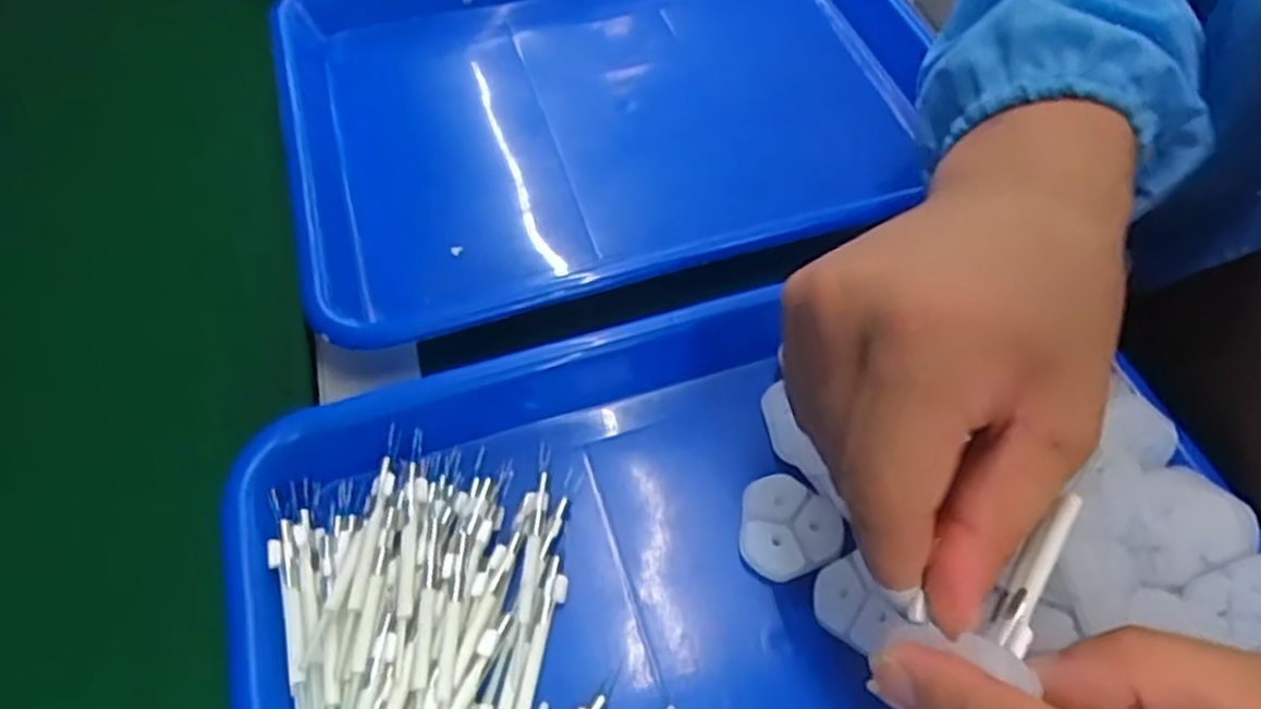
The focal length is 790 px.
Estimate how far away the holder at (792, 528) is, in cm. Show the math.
Edges: (785, 473), (785, 583)
Actual span ≈ 4.0 cm
Apparent span = 583 - 473 = 110 px
Depth = focal length · actual span / apparent span = 790 · 4.0 / 110 = 28.7 cm
